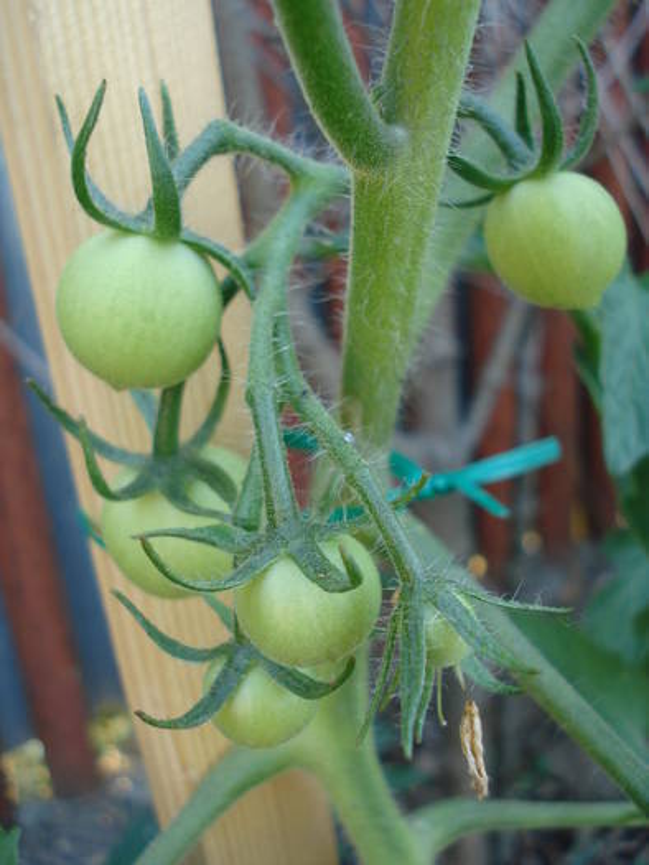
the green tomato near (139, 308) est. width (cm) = 3
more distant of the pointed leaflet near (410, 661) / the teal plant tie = teal plant tie
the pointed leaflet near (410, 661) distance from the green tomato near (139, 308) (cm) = 7
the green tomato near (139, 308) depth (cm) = 23
